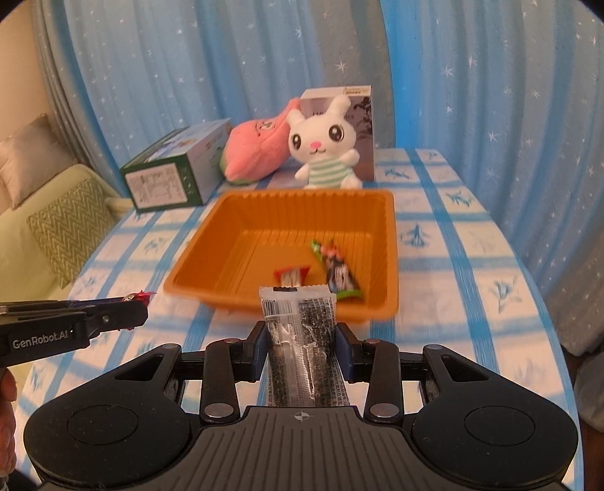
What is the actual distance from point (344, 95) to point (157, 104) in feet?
2.667

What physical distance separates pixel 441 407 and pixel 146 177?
0.657 meters

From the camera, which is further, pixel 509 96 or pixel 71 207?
pixel 71 207

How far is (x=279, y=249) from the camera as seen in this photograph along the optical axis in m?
0.435

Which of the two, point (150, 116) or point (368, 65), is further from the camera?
point (150, 116)

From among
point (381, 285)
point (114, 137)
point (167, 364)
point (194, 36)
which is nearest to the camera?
point (167, 364)

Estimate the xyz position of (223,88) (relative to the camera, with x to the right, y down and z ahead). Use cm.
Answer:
(-25.1, -55.5, 76.2)

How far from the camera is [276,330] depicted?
0.443 ft

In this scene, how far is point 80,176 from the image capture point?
41.11 inches

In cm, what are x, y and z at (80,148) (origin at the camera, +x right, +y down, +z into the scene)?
(-119.2, -61.1, 108.7)

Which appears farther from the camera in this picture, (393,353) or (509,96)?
(509,96)

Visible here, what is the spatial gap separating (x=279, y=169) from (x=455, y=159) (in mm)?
470

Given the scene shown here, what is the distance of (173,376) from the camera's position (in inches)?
2.88

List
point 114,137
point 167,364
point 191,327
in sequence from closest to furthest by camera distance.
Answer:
point 167,364, point 191,327, point 114,137

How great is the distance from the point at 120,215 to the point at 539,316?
1.544 meters

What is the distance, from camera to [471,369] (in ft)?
0.229

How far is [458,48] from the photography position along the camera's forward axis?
444 millimetres

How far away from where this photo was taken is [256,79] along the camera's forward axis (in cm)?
69.5

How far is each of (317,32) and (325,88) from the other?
0.641ft

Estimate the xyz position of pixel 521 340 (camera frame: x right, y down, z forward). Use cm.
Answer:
(26.8, 9.6, 25.6)

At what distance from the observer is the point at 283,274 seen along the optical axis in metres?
0.359

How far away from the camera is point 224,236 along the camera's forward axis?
0.435m

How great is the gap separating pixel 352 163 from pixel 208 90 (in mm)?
613
